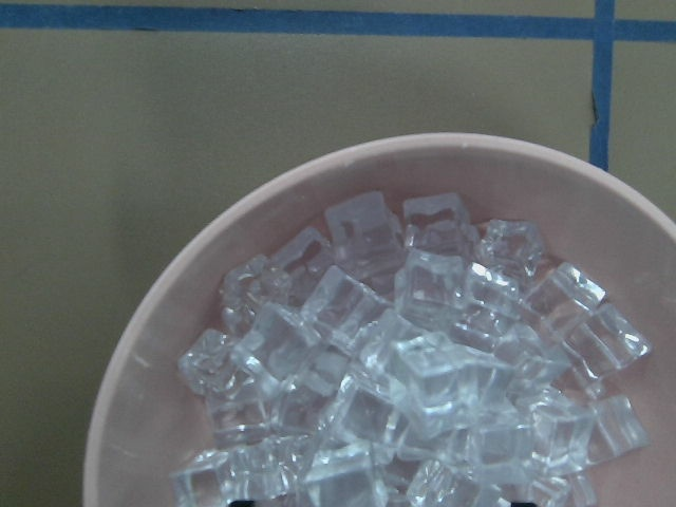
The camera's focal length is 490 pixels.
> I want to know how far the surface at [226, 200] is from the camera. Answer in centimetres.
I'd say 22.2 centimetres.
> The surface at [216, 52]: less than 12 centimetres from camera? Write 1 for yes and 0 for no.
0
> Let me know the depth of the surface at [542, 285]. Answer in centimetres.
Estimated at 18.7 centimetres.
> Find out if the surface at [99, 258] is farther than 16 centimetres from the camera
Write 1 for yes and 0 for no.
1
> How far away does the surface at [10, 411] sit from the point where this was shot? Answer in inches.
Estimated at 8.6 inches.
